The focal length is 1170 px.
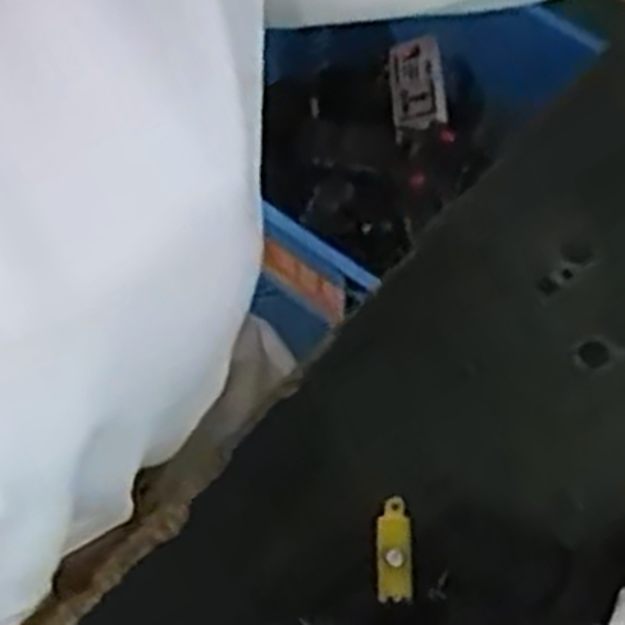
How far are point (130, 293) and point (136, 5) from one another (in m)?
0.06

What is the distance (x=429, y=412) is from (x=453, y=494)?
3.3 centimetres

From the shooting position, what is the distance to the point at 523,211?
0.43 m

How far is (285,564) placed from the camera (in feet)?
1.13

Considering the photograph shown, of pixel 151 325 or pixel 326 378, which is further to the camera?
pixel 326 378

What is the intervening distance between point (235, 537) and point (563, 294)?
0.15 meters

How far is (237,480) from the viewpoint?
364 mm

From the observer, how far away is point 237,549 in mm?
349

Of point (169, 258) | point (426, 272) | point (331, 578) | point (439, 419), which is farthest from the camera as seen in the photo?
point (426, 272)

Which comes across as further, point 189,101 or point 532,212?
point 532,212

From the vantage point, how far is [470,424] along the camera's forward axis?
14.71 inches

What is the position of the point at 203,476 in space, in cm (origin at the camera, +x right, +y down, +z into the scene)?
(-3.4, 5.1, 36.4)

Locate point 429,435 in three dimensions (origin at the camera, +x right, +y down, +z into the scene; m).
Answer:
(0.037, 0.039, 0.371)

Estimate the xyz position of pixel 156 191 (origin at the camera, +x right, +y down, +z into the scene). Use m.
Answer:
(-0.033, -0.025, 0.246)

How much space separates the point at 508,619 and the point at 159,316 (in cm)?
13.7

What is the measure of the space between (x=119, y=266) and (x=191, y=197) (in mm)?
21

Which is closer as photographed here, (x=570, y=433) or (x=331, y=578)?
(x=331, y=578)

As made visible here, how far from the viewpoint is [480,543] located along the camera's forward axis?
1.117ft

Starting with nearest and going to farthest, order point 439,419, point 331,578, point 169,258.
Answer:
point 169,258 < point 331,578 < point 439,419

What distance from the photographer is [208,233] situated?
0.853 feet

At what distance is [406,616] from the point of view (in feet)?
1.07

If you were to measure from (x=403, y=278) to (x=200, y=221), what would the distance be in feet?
0.55

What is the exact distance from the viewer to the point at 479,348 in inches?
15.52
